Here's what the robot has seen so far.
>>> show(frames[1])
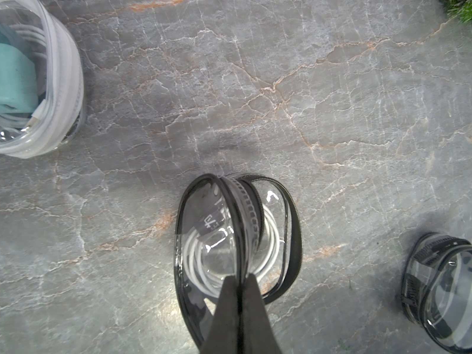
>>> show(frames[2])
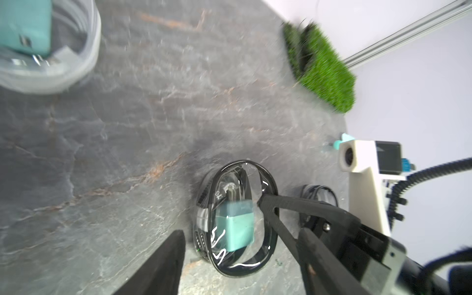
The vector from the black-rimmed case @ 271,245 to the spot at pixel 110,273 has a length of 5.5 inches.
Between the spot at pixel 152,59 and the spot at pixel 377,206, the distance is 10.4 inches.
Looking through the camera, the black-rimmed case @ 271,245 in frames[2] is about 6.5 inches away.
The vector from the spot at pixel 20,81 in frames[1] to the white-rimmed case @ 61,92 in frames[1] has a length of 1.0 inches.
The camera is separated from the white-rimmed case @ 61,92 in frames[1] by 5.1 inches.
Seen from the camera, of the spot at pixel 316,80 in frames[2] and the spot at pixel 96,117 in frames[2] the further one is the spot at pixel 316,80 in frames[2].
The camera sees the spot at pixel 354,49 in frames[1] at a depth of 8.3 inches.
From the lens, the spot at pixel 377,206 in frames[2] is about 5.6 inches away.
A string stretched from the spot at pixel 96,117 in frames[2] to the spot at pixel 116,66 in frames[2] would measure 2.2 inches.
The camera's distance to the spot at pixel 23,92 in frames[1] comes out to 5.1 inches.
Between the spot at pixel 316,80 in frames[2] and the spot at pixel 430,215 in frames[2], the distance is 20.6 inches.
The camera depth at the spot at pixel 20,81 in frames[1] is 5.0 inches.
